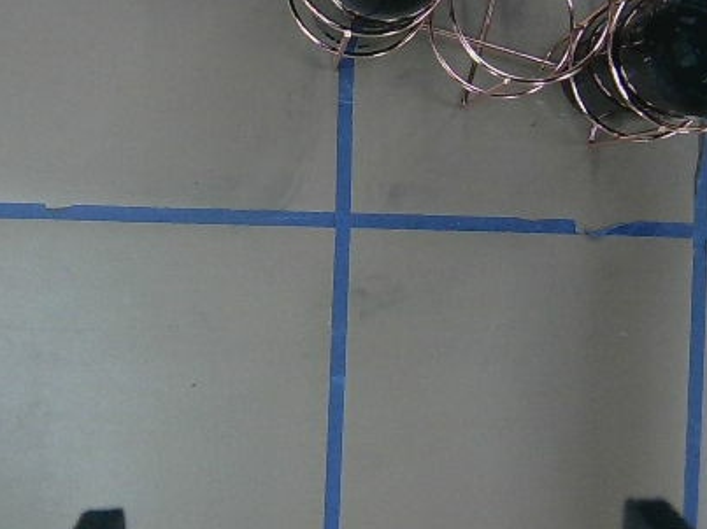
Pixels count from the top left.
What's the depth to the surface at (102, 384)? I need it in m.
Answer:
0.517 m
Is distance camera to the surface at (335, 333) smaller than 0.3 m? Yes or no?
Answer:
no
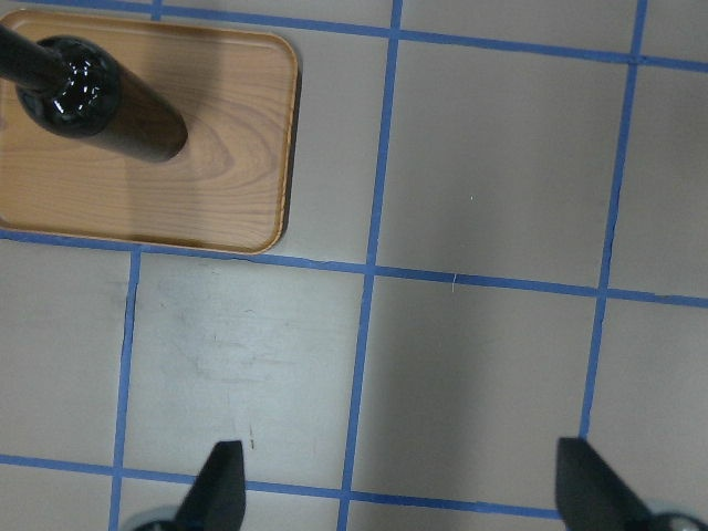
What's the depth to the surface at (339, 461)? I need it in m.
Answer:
0.537 m
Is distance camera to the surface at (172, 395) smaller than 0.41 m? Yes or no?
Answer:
no
